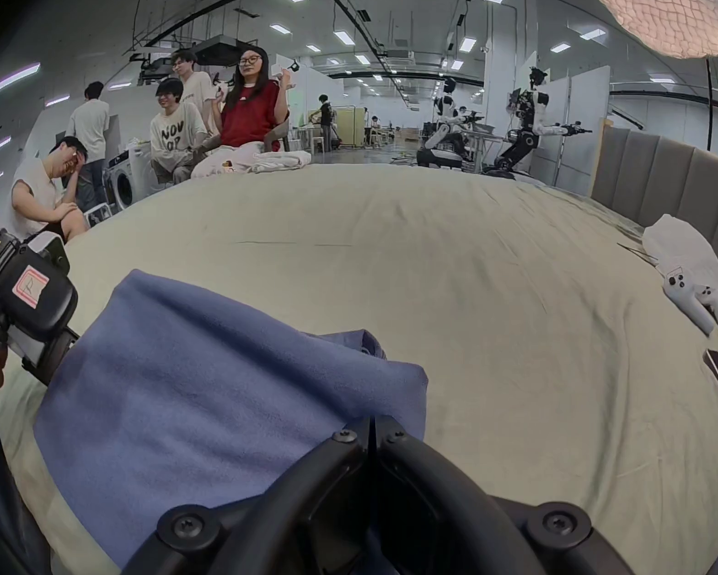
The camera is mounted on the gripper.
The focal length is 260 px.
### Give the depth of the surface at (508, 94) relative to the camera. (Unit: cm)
388.5

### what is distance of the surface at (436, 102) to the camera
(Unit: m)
3.206

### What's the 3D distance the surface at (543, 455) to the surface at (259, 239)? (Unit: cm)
35.5

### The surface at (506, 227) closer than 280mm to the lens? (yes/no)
No

